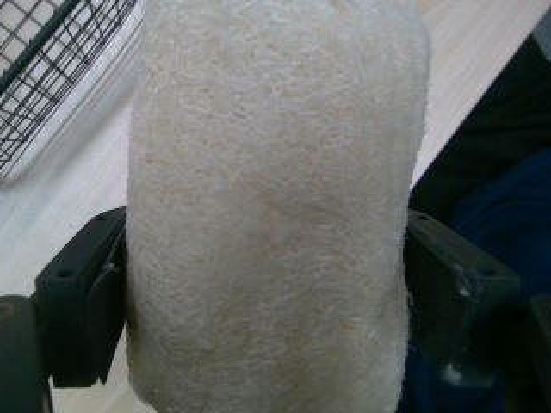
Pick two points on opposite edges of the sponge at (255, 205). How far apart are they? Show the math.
Real size ≈ 5.2 cm
Endpoints: (127, 201), (406, 211)
Apparent size = √((406 − 127)² + (211 − 201)²) = 279 px
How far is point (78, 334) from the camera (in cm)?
6.7
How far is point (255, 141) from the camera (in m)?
0.060
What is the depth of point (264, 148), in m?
0.060
